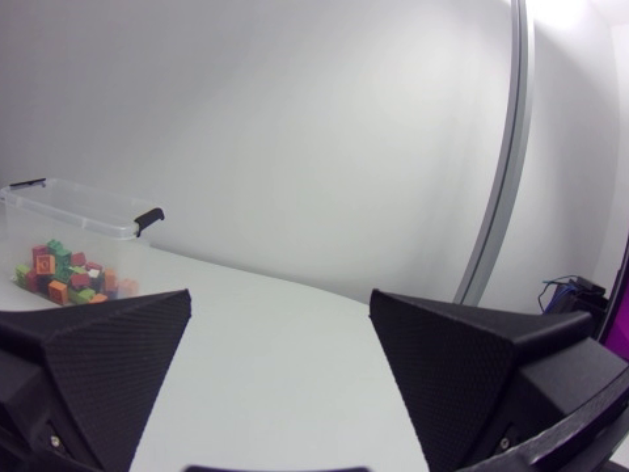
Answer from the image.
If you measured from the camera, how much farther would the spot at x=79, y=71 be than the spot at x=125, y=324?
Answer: My estimate is 51.5 cm.
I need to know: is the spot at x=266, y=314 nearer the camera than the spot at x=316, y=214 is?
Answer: Yep.
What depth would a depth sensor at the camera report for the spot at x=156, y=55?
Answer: Approximately 61.7 cm.
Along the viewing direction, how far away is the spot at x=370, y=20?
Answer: Its depth is about 68.1 cm.
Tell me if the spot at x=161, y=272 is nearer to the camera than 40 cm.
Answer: Nope.
